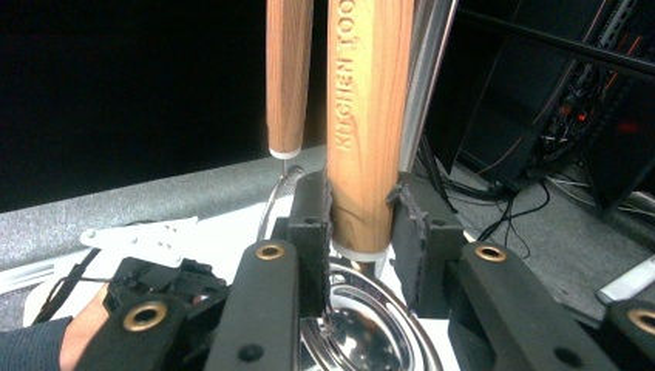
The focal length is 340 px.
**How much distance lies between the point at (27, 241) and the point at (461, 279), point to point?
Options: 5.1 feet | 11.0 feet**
5.1 feet

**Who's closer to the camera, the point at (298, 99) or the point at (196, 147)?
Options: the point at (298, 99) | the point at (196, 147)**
the point at (298, 99)

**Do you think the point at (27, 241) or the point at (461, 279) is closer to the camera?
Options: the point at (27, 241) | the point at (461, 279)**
the point at (461, 279)

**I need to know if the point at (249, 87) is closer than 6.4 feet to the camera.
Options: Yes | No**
Yes

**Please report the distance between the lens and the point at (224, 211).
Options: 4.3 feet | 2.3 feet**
4.3 feet

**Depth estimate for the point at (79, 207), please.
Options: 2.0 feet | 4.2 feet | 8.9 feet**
4.2 feet

